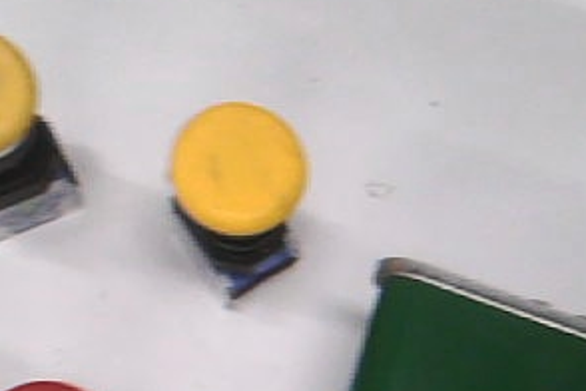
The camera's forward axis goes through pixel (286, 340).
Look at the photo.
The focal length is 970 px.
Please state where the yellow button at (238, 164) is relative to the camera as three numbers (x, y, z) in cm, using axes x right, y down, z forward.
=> (-1.3, -4.8, 26.5)
